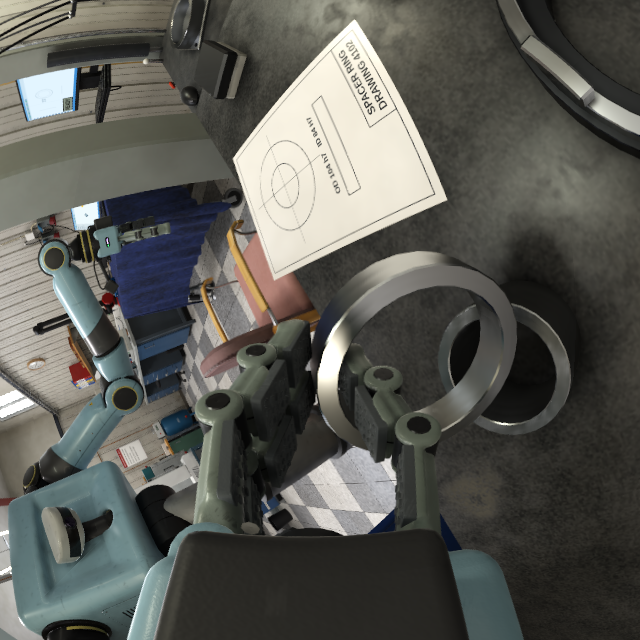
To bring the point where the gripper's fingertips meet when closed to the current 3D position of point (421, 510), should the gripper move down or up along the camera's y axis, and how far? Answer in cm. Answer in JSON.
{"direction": "down", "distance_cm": 2.4}

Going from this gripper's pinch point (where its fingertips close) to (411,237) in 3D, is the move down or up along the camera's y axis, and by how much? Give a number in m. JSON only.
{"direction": "up", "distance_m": 0.097}

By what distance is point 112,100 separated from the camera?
1.503 m

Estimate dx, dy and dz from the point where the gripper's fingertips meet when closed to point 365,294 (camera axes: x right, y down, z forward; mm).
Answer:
(16, -32, -22)

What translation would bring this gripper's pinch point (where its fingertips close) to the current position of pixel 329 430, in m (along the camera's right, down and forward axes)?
(0.020, 0.222, 0.549)

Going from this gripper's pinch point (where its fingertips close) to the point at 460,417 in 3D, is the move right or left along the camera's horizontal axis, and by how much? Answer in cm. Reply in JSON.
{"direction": "right", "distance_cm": 7.4}

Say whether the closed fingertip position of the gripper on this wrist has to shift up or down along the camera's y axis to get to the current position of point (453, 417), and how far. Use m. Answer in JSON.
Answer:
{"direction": "down", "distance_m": 0.031}

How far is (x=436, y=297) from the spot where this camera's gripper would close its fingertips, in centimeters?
17.7

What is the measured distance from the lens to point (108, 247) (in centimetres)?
50.2

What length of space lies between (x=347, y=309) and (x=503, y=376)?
9.6 centimetres

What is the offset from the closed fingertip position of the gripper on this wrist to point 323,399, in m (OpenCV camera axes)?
(0.000, 0.012, -0.005)

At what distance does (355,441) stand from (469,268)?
97 mm

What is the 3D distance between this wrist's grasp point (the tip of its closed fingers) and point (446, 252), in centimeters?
17.5

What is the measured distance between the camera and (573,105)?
119mm

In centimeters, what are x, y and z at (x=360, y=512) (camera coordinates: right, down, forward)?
(33.4, 159.0, 235.4)

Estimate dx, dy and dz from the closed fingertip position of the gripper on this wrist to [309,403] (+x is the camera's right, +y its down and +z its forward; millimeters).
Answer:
(-6, 16, 4)

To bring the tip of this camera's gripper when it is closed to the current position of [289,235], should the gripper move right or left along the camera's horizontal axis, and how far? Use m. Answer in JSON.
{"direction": "left", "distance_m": 0.041}

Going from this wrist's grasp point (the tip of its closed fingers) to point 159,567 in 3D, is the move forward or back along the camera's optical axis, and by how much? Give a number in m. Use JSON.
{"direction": "back", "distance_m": 0.102}

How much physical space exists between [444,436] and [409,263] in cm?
10.0

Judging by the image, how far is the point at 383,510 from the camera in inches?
82.09
